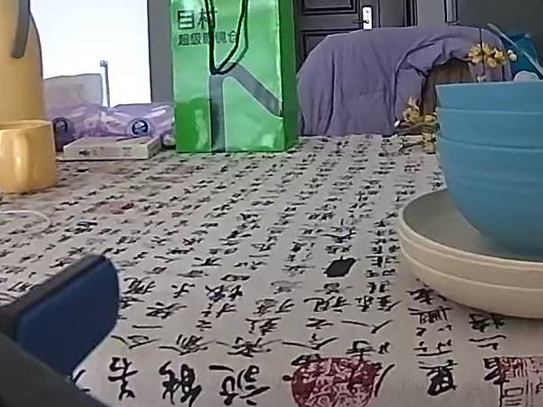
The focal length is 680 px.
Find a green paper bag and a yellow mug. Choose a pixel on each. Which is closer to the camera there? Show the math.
Green paper bag: pixel (236, 96), depth ≈ 97.3 cm
Yellow mug: pixel (19, 150), depth ≈ 69.4 cm
Comparison: 69.4 < 97.3
Closer to the camera: yellow mug
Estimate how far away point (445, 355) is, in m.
0.32
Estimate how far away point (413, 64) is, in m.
1.60
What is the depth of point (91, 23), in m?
3.21
